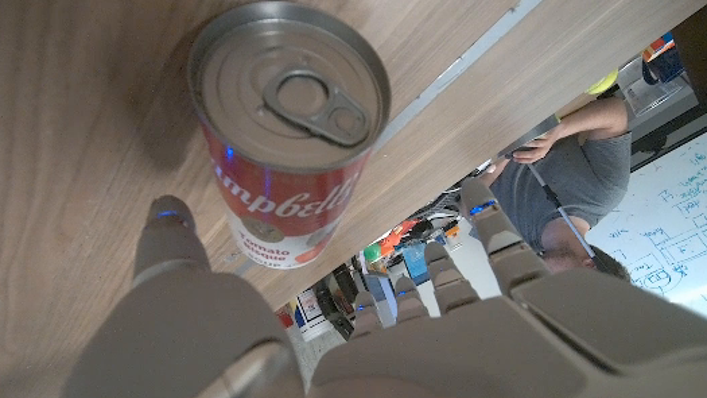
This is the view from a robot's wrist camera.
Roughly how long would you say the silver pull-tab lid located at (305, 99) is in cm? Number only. 3.6
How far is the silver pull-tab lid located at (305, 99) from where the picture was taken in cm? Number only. 10.2
